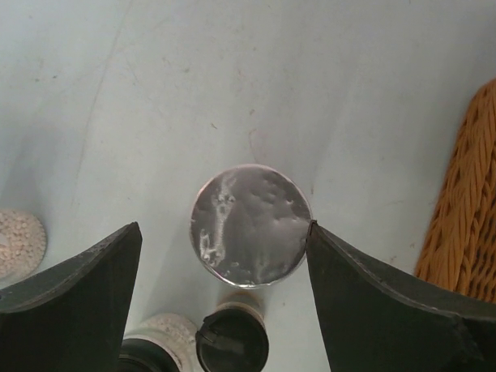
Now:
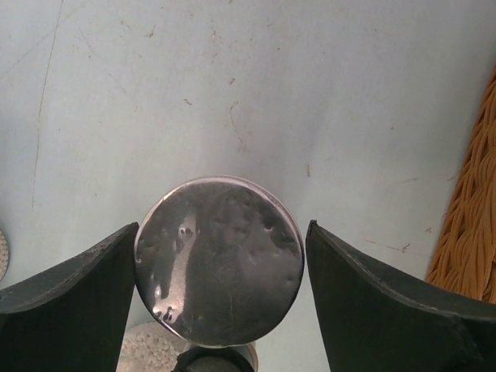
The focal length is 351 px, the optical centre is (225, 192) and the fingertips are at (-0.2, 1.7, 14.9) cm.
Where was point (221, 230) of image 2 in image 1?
[255, 200]
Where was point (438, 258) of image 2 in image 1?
[420, 268]
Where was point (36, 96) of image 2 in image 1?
[85, 112]
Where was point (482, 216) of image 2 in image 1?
[453, 228]
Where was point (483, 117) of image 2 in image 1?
[456, 153]
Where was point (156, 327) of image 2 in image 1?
[173, 315]
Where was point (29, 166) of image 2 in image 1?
[73, 170]
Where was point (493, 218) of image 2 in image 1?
[461, 228]
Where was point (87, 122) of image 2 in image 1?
[126, 137]
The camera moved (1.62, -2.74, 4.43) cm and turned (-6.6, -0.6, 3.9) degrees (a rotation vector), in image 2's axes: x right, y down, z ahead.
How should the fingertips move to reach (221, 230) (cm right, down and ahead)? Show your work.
In image 1: (255, 200)
Lens distortion: small
With the camera's turn undone = (255, 200) rotated by (6.6, 0.6, -3.9) degrees = (258, 157)
Disparity in y = 157 − 230 = -73 px
Pixels from centre = 157 − 192 = -35 px
Depth = (focal length × move down − pixels from centre × move ahead) ÷ disparity = (351 × (-2.74) − (-35) × 4.43) ÷ (-73) = (-961.74 − (-155.05)) ÷ (-73) = -806.69 ÷ (-73) = 11.1 cm
Right of the camera = (x − centre x) × depth ÷ focal length = (221 − 225) × 11.1 ÷ 351 = -0.1 cm
Down from the camera = (y − centre y) × depth ÷ focal length = (230 − 192) × 11.1 ÷ 351 = 1.2 cm
From the fingertips = (right, down, depth) − fingertips = (-0.1, 1.2, 11.1) − (-0.2, 1.7, 14.9) = (0.1, -0.5, -3.8) cm
If I closed now, would that point be between the fingertips? no
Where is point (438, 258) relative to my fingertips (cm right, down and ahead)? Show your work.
In image 1: (420, 268)
Lens distortion: small
With the camera's turn undone = (420, 268) rotated by (6.6, 0.6, -3.9) degrees = (425, 214)
Disparity in y = 214 − 258 = -44 px
Pixels from centre = 214 − 192 = 22 px
Depth = (focal length × move down − pixels from centre × move ahead) ÷ disparity = (351 × (-2.74) − 22 × 4.43) ÷ (-44) = (-961.74 − 97.46) ÷ (-44) = -1059.2 ÷ (-44) = 24.1 cm
Right of the camera ≈ 14.8 cm
Down from the camera ≈ 4.5 cm
From the fingertips = (right, down, depth) − fingertips = (14.8, 4.5, 24.1) − (-0.2, 1.7, 14.9) = (15.0, 2.8, 9.2) cm
If I closed now, would that point be between the fingertips? no
